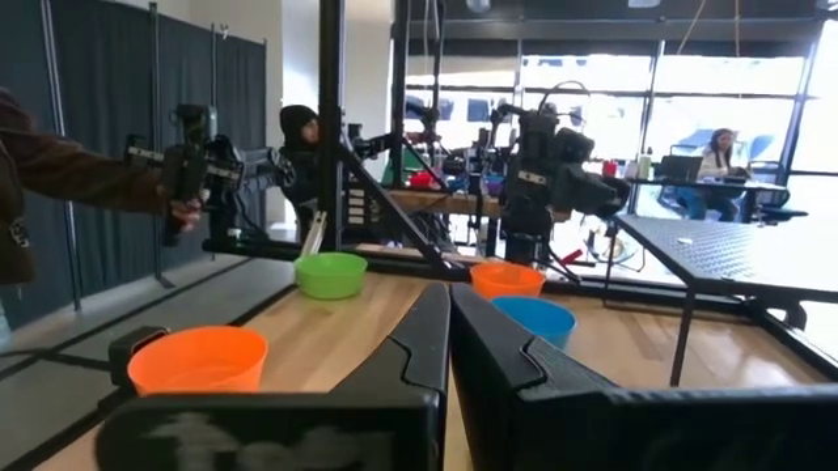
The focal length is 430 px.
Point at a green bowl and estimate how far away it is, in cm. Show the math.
Pixel: (330, 272)
Opposite edges: (296, 276), (363, 276)
Span in the image = 363 - 296 = 67 px
True span ≈ 10.6 cm
Depth = focal length · true span / span in the image = 430 · 10.6 / 67 = 68.0 cm
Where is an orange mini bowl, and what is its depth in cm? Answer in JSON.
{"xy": [204, 359], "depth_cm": 43.8}
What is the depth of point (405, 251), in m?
0.888
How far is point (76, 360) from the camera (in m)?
1.954
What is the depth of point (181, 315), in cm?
243.6
